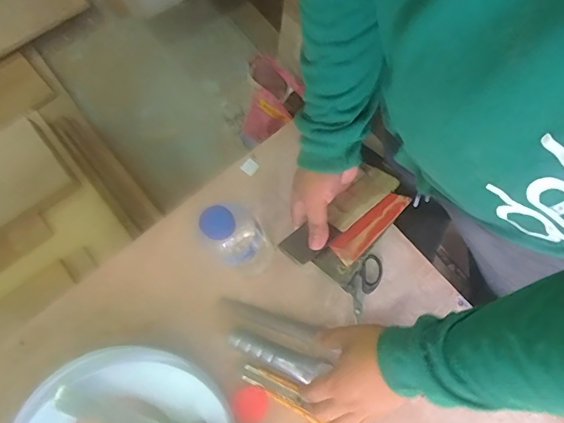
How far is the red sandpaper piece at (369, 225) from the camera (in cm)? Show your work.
Endpoints: (338, 257), (405, 196)
Physical span ≈ 10.7 cm
Span in the image = √((405 − 338)² + (257 − 196)²) = 91 px
Focal length ≈ 450 px
Depth = focal length × physical span ÷ span in the image = 450 × 10.7 ÷ 91 = 52.9 cm
